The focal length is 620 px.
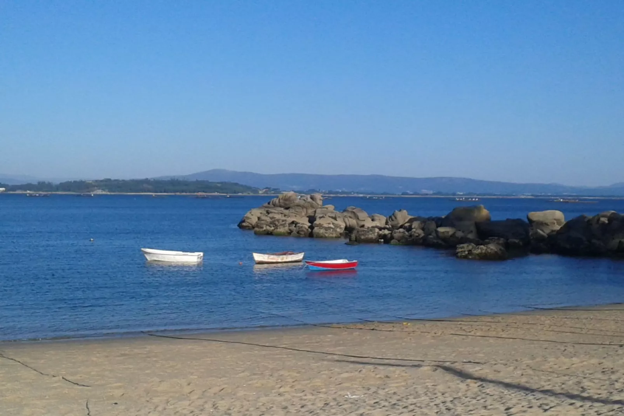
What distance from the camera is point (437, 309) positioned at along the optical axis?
86.7 feet

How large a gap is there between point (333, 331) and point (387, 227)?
44.0m

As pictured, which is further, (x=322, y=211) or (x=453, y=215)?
(x=322, y=211)

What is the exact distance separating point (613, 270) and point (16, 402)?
127ft

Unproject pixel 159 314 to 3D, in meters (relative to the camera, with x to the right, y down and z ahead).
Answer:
(-6.05, 4.22, 24.47)

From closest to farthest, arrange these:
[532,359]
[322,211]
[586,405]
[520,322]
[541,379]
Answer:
[586,405] → [541,379] → [532,359] → [520,322] → [322,211]

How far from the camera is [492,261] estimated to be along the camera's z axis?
45.6 meters

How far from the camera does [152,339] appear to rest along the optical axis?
19.2m

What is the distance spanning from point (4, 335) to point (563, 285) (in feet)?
90.8

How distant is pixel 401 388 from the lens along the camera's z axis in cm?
1181

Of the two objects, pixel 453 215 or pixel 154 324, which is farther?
pixel 453 215

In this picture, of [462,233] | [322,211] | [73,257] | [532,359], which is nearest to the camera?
[532,359]

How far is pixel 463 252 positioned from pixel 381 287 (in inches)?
625

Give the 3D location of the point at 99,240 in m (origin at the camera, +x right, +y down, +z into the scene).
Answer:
(-21.14, 3.19, 61.44)

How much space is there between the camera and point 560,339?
59.0ft

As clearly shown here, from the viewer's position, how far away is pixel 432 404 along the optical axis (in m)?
10.5

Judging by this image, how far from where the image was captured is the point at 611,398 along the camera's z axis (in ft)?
34.0

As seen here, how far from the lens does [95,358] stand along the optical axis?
52.3 ft

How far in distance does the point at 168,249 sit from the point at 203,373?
141ft

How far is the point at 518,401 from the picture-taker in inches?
412

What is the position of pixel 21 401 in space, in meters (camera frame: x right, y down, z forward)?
(-5.41, 3.59, 11.51)

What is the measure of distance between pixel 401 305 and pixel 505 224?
2982 cm

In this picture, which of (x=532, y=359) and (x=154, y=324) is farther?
(x=154, y=324)
